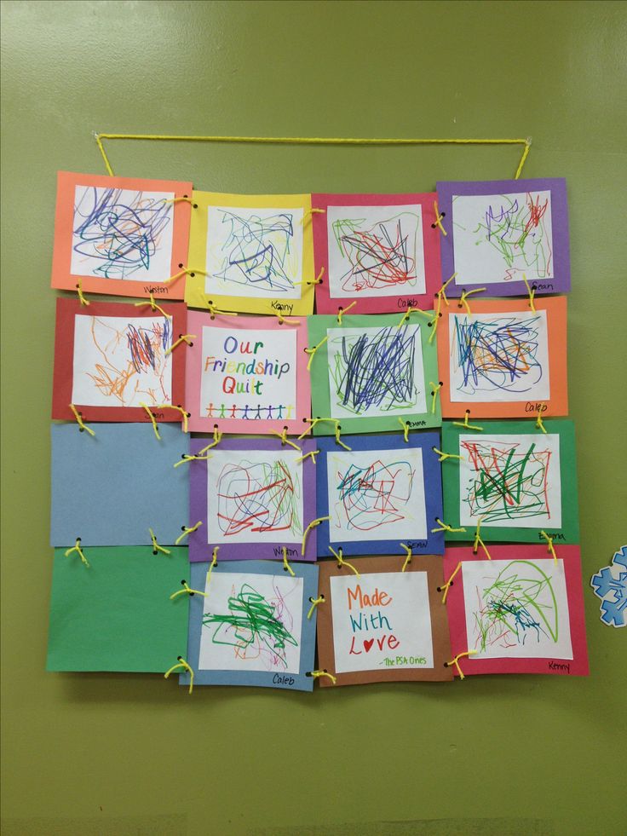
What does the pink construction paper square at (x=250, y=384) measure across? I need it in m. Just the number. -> 0.21
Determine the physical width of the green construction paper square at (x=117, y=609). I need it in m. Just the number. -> 0.21
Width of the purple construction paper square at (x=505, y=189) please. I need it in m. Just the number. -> 0.22
